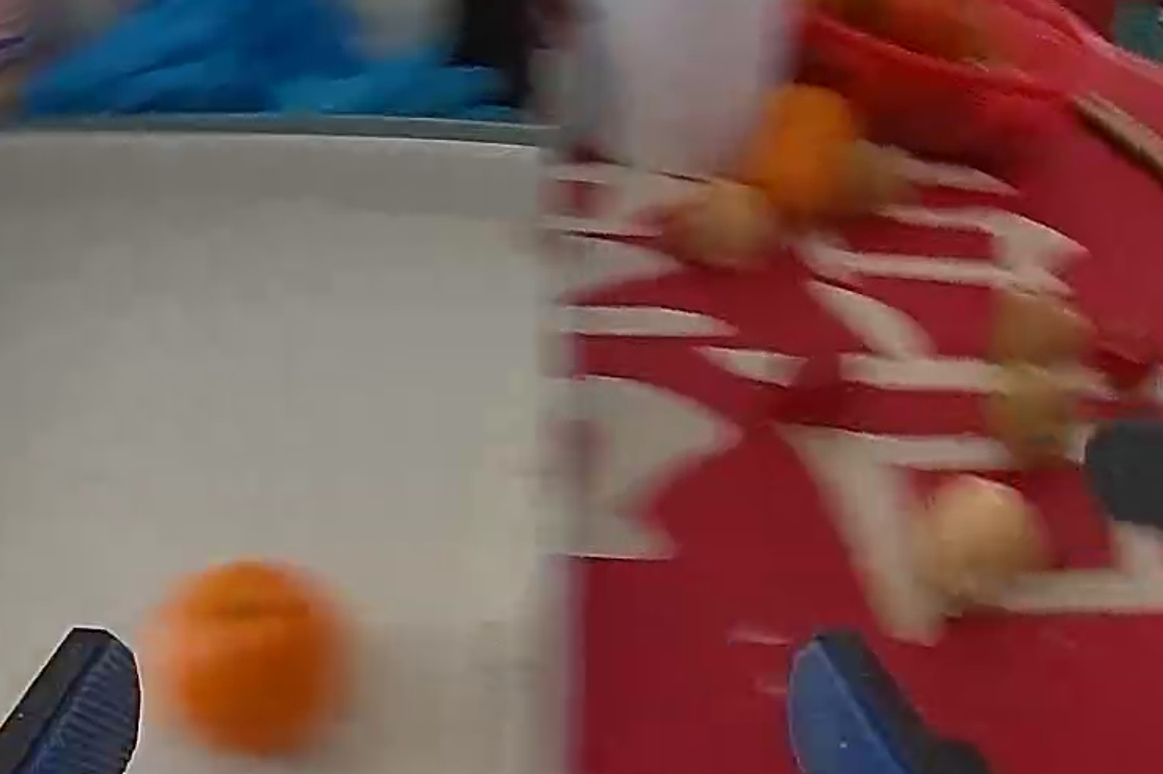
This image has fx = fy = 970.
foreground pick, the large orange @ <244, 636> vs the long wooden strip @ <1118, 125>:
the large orange
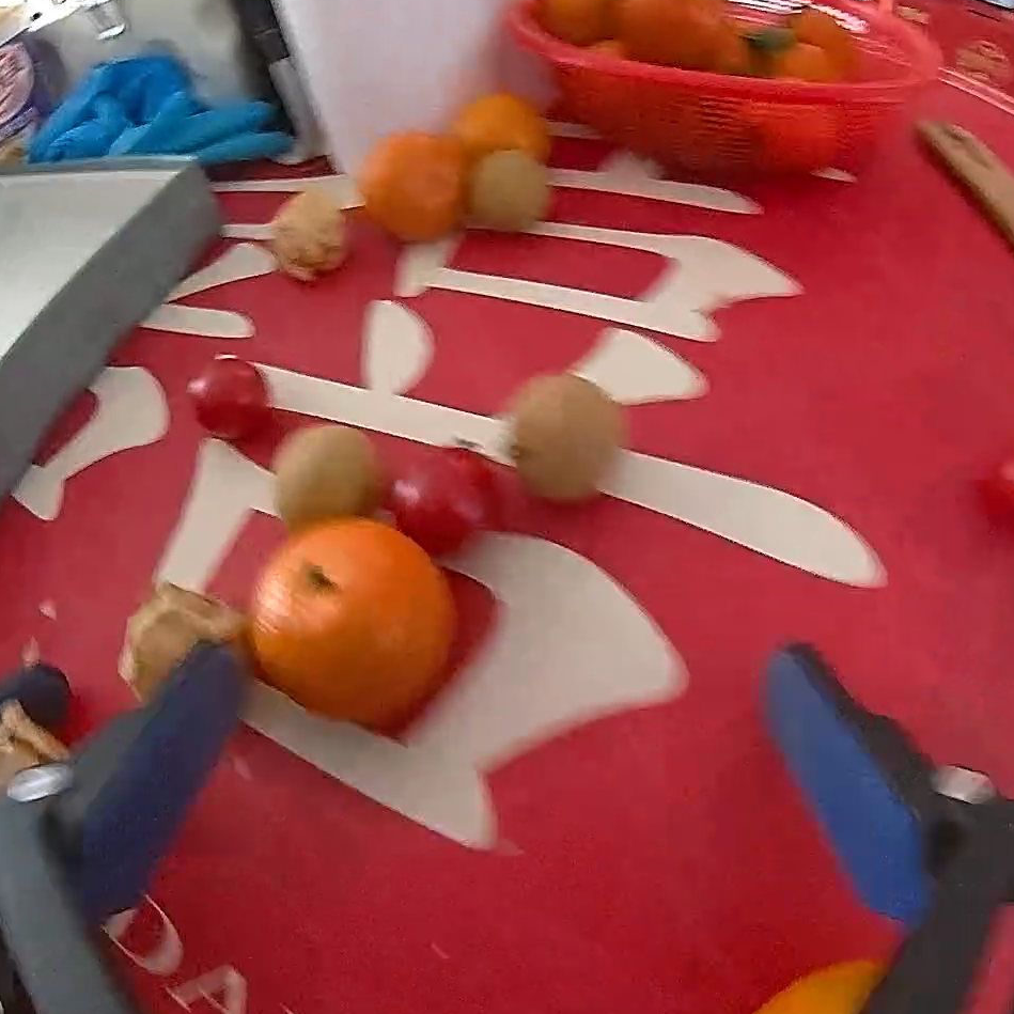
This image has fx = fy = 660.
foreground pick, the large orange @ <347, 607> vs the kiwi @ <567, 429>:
the large orange
